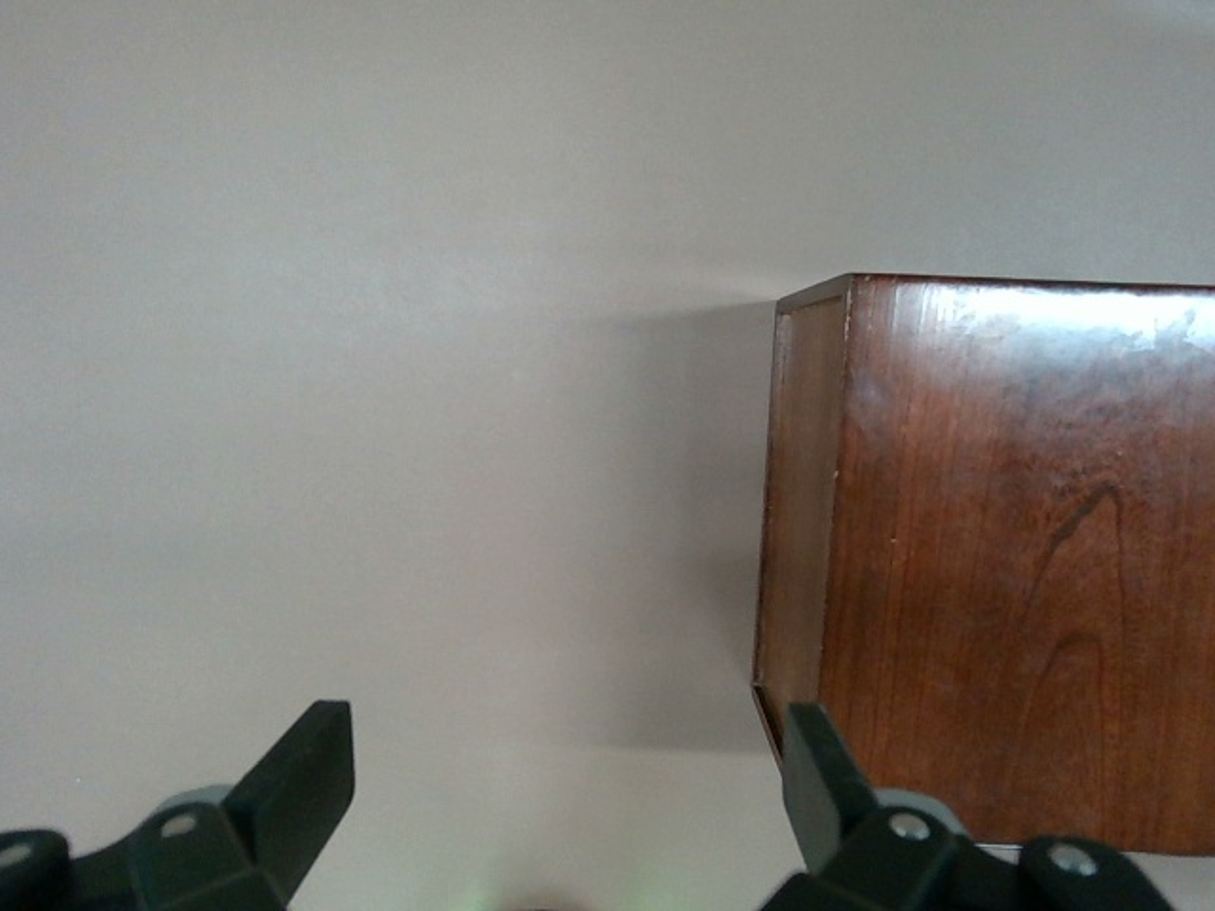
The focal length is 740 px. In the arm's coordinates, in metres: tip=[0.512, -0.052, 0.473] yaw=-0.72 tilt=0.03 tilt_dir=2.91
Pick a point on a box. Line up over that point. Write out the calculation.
Box: at (1007, 568)
Spot straight below the gripper: (618, 478)
Offset right in the image ≈ 0.231 m
Offset up in the image ≈ -0.031 m
Image right, in the arm's axes = (cos(yaw), sin(yaw)) = (cos(-0.72), sin(-0.72)) = (0.752, -0.659)
Image up, in the arm's axes = (-sin(yaw), cos(yaw)) = (0.659, 0.752)
Move = offset right · image right + offset up · image up = 0.231 · (0.752, -0.659) + (-0.031) · (0.659, 0.752) = (0.153, -0.176) m
Goal = tip + move = (0.512, -0.052) + (0.153, -0.176) = (0.665, -0.228) m
Distance to move = √(0.153² + (-0.176)²) = 0.233 m
Lined up to begin with (within 0.02 m)? 0.233 ≥ 0.02, so no
